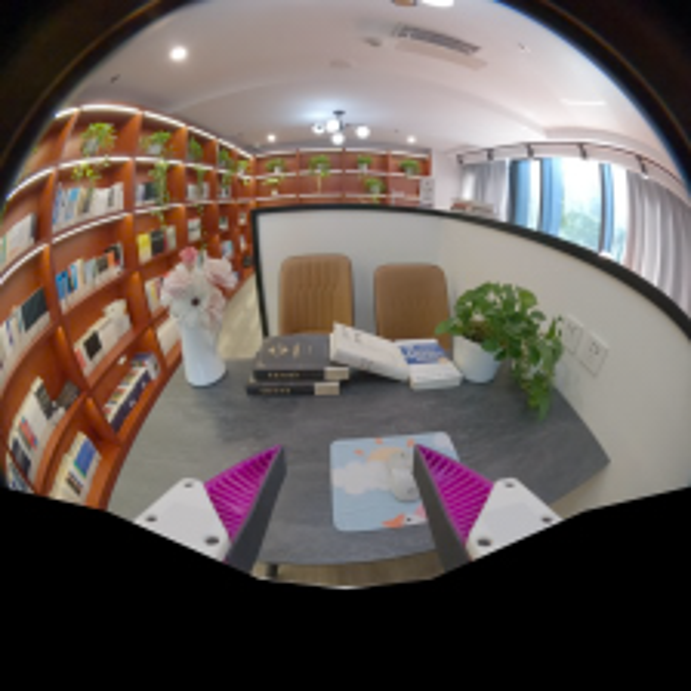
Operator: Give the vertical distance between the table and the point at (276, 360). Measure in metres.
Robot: It's 0.067 metres up.
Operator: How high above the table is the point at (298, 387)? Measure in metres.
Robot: Its height is 0.024 metres.
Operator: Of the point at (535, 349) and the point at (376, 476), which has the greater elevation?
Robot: It's the point at (535, 349).
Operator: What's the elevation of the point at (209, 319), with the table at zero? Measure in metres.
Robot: Its height is 0.207 metres.
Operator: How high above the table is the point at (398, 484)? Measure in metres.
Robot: It's 0.017 metres up.
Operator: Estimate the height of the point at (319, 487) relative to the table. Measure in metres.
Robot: It's 0.000 metres up.
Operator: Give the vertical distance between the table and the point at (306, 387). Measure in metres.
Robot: Its height is 0.023 metres.
